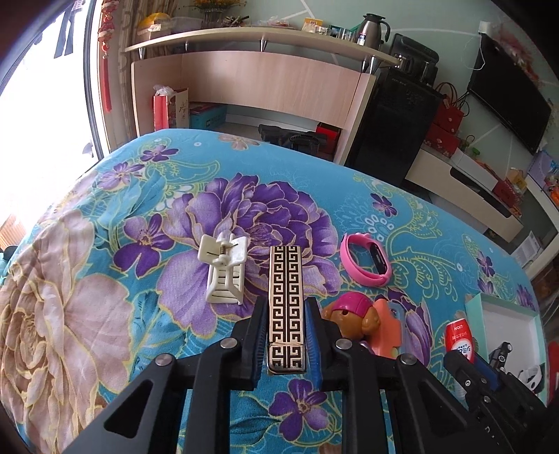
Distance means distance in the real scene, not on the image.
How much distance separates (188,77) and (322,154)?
110.9 centimetres

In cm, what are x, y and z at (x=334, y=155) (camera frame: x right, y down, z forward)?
(31.2, -55.5, 120.9)

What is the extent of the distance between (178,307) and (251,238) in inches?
3.89

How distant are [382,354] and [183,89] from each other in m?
1.47

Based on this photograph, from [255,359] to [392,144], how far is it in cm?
124.9

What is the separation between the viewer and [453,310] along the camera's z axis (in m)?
0.20

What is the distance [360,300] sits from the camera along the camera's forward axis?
15.4 cm

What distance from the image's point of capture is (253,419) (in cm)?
11.2

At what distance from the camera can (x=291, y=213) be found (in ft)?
0.81

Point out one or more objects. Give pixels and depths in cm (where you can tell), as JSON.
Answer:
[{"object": "flat black-and-gold patterned bar", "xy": [284, 293], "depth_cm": 12.2}, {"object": "pink watch band", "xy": [365, 258]}]

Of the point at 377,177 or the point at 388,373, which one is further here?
the point at 377,177

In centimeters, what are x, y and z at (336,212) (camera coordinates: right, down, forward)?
(6.6, -4.2, 26.1)

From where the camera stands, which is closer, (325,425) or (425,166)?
(325,425)

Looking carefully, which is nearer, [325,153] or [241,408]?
[241,408]

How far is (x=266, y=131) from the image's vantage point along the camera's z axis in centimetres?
108.5

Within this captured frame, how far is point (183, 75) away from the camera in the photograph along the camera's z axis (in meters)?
1.02

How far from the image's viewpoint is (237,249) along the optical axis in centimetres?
15.2

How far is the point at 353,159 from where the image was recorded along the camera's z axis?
1143mm
